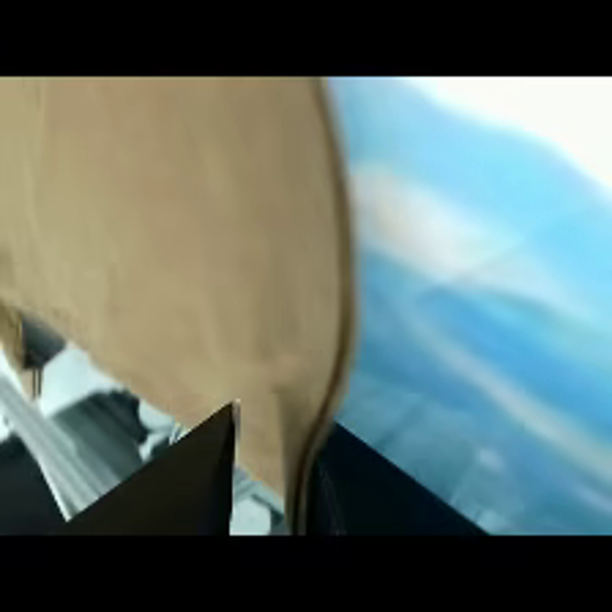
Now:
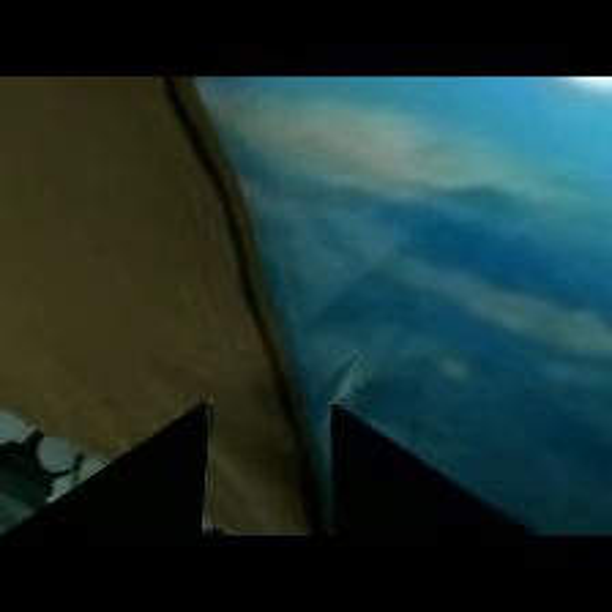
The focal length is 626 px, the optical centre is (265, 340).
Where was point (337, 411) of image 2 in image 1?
on the gripper
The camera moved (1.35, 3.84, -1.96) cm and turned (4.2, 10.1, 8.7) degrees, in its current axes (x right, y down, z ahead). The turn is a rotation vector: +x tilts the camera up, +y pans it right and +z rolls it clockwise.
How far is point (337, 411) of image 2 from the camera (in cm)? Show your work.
Same point in image 1: it moves with the camera, so can't triangulate
Estimated depth ≈ 19.1 cm
